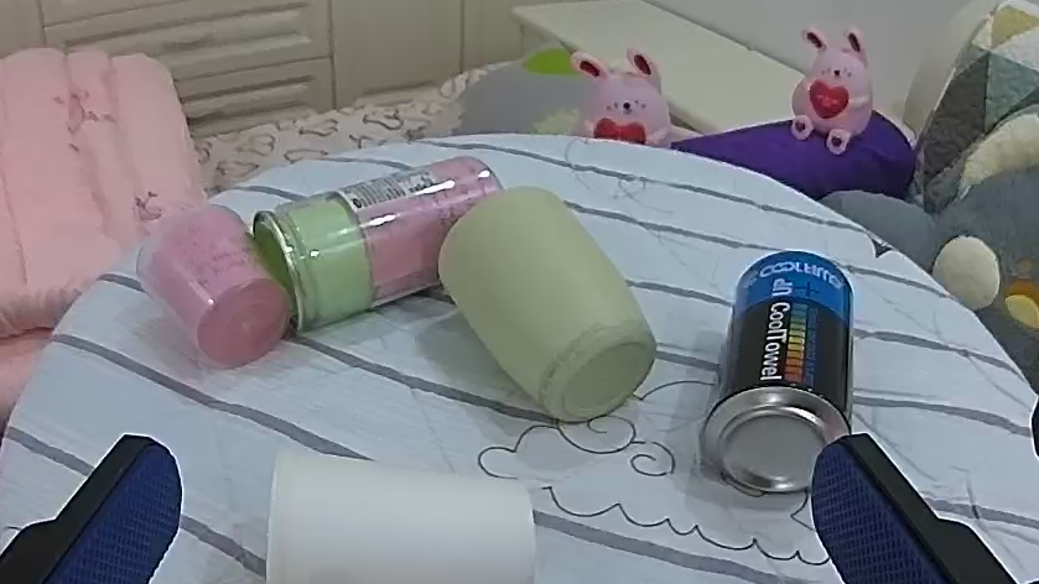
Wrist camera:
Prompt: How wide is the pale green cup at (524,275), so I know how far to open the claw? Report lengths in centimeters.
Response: about 7 cm

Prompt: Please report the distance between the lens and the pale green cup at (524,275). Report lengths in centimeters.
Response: about 35 cm

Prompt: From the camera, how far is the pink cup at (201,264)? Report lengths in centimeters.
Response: about 36 cm

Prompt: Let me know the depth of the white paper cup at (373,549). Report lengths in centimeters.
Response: about 22 cm

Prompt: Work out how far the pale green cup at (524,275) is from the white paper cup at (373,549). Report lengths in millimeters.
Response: about 162 mm

